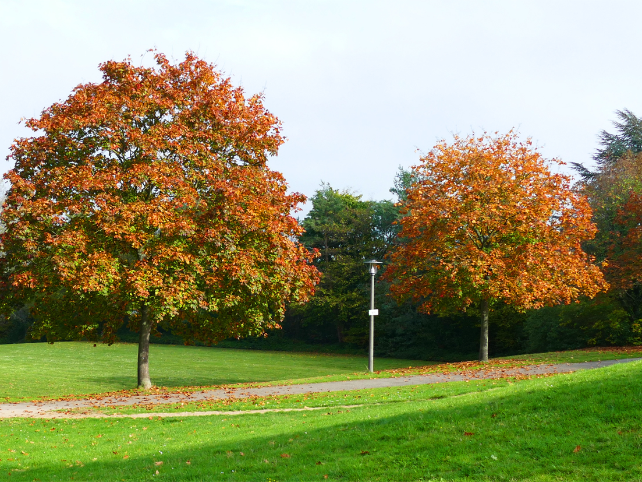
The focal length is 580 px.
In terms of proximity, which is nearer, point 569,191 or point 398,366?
point 569,191

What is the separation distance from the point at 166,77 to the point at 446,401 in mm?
13960

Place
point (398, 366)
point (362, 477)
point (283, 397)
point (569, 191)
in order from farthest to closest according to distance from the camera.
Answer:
point (398, 366) → point (569, 191) → point (283, 397) → point (362, 477)

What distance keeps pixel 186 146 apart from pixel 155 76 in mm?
2673

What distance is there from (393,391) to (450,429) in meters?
7.55

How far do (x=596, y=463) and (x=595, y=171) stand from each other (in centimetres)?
4507

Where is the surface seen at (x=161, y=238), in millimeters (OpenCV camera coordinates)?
(-4816, -87, 17611)

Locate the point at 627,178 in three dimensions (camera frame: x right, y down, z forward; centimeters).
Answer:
(1755, -360, 3370)

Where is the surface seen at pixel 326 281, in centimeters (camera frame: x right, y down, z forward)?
(46, 359, 5148)

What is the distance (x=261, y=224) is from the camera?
60.5ft

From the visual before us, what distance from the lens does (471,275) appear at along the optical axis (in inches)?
880

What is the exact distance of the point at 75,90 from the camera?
19.0m

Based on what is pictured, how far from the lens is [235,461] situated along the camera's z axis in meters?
8.04

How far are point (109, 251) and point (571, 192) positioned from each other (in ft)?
60.3

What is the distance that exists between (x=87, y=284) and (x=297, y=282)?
6624 millimetres

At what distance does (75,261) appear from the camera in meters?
16.2

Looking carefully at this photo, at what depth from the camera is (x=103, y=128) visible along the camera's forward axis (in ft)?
59.3

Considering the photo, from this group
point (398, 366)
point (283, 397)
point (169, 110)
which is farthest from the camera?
point (398, 366)

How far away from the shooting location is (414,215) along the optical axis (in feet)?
78.2

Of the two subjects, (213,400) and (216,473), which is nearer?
(216,473)

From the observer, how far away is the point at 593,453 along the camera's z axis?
21.3 feet

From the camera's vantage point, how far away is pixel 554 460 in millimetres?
6458

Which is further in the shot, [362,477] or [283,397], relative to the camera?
[283,397]
